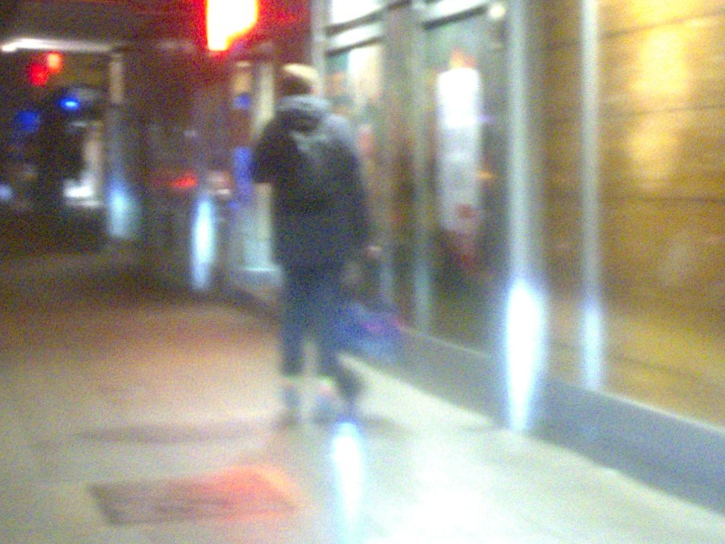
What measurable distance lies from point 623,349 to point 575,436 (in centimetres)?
84

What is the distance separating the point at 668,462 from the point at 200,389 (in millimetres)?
6567

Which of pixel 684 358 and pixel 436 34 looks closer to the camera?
pixel 684 358

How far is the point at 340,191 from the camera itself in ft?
46.3

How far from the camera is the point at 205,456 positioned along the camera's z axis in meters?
13.3

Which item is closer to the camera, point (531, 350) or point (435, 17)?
point (531, 350)

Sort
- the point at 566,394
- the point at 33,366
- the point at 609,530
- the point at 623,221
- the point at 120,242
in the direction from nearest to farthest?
the point at 609,530 < the point at 623,221 < the point at 566,394 < the point at 33,366 < the point at 120,242

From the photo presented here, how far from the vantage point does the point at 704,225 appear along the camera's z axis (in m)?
10.5

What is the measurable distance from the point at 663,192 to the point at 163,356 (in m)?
9.37

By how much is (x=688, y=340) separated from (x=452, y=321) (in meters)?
5.33

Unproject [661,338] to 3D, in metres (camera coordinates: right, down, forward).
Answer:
(1.32, 0.29, 11.24)

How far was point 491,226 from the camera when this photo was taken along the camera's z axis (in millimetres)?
14597

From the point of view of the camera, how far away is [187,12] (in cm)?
2904

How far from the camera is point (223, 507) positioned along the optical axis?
11.4 m

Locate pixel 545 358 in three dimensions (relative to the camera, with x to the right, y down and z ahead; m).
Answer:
(0.94, 0.44, 13.16)

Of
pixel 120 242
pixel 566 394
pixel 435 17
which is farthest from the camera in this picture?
pixel 120 242

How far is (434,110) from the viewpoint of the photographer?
16.2 metres

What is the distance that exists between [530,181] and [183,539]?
3464 millimetres

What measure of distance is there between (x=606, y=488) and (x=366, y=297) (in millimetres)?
3056

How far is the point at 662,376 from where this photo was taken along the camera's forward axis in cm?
1116

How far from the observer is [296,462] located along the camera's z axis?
12597 mm

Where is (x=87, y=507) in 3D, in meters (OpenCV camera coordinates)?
(-1.24, 1.05, 11.48)
